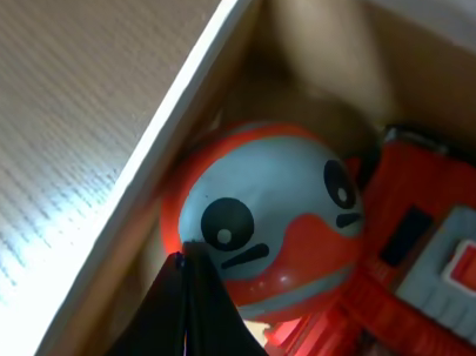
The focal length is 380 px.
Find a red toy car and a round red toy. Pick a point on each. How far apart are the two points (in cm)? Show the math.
Red toy car: at (449, 250), depth ≈ 10.7 cm
Round red toy: at (266, 215), depth ≈ 9.7 cm
Gap in the image plane ≈ 5.6 cm
Depth gap = 10.7 - 9.7 = 1.0 cm
Distance = √(gap in the image plane² + depth gap²) = √(5.6² + 1.0²) = 5.7 cm
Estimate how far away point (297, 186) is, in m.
0.099
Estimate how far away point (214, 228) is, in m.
0.098
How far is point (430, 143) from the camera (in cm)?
12.5
